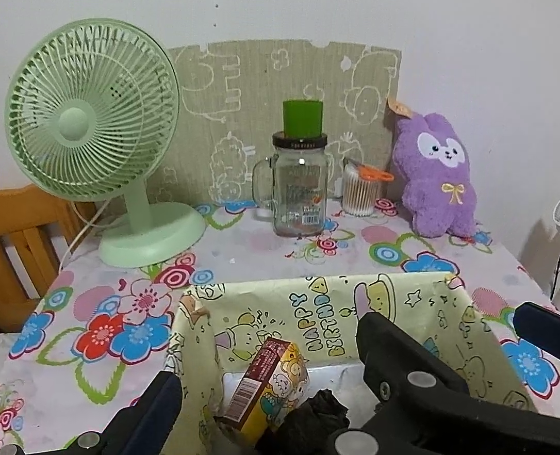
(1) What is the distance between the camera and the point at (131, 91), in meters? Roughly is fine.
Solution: 0.27 m
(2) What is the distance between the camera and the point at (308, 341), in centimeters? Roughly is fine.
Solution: 22 cm
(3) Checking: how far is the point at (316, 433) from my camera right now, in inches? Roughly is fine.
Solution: 6 in
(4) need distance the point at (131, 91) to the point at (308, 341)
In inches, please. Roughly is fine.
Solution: 11 in
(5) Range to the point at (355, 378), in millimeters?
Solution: 223 mm
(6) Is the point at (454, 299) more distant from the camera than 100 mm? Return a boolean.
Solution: true
